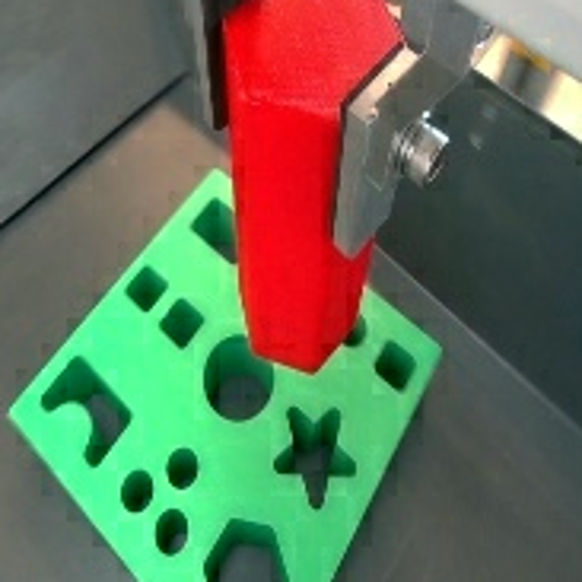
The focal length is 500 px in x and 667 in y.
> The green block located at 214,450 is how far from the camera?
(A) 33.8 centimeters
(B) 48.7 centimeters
(A) 33.8 centimeters
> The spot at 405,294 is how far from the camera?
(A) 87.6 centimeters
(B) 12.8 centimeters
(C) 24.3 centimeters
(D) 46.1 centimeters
(D) 46.1 centimeters
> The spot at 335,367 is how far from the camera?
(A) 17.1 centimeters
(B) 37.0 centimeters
(B) 37.0 centimeters
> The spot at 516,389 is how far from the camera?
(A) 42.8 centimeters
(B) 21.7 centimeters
(A) 42.8 centimeters
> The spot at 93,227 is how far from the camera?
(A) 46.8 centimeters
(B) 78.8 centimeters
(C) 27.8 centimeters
(A) 46.8 centimeters
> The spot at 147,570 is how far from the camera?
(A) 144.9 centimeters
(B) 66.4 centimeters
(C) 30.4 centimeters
(C) 30.4 centimeters
